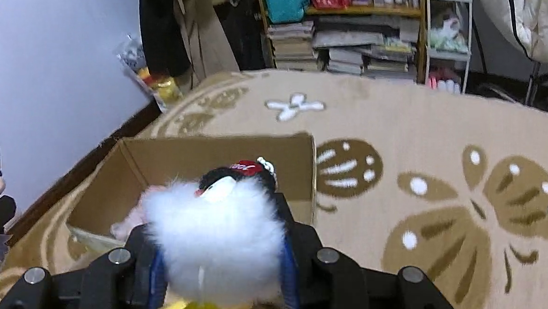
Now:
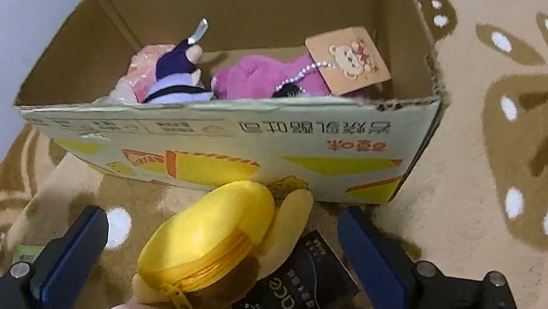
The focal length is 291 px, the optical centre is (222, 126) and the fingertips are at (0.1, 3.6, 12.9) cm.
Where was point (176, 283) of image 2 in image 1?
out of view
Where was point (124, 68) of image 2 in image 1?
[135, 200]
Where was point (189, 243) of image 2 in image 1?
out of view
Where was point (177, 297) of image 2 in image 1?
out of view
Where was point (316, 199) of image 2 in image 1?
[256, 301]
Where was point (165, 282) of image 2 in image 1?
out of view
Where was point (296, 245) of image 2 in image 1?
out of view
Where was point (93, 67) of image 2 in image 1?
[115, 199]
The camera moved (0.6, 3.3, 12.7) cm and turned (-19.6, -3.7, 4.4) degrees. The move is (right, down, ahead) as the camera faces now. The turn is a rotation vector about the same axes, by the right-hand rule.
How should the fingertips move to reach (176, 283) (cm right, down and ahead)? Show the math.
In image 1: out of view, so can't triangulate
Depth by eye ≈ 11.5 cm
Right of the camera ≈ -2.1 cm
Down from the camera ≈ 7.0 cm
Offset = (right, down, depth) − fingertips = (-2.1, 7.0, 11.5) − (0.1, 3.6, 12.9) = (-2.2, 3.4, -1.4) cm
If I closed now, would that point be between the fingertips? no
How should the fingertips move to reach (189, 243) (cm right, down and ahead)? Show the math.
In image 1: out of view, so can't triangulate
Depth by eye ≈ 12.8 cm
Right of the camera ≈ -1.6 cm
Down from the camera ≈ 5.5 cm
Offset = (right, down, depth) − fingertips = (-1.6, 5.5, 12.8) − (0.1, 3.6, 12.9) = (-1.7, 1.9, -0.1) cm
If I closed now, would that point be between the fingertips? maybe
